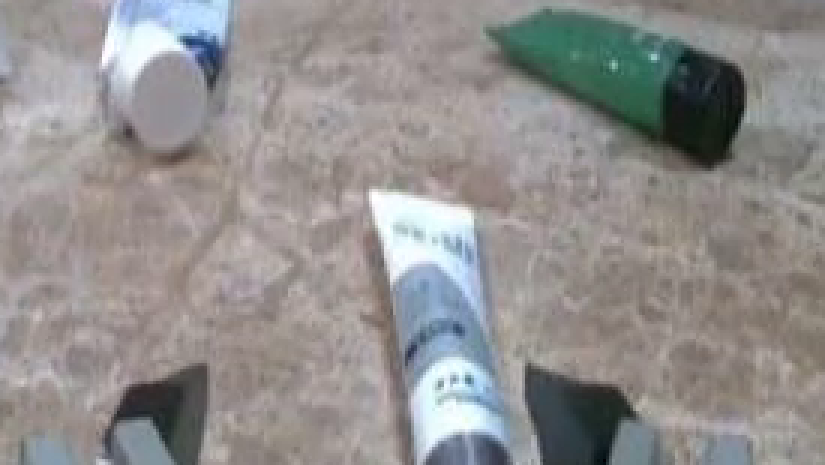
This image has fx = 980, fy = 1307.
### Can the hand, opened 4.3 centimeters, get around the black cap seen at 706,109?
yep

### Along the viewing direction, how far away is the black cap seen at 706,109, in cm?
32.5 centimeters, roughly.

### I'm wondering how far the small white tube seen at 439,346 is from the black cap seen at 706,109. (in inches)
About 5.5 inches, straight-line.

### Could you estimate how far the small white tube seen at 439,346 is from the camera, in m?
The depth is 0.236 meters.

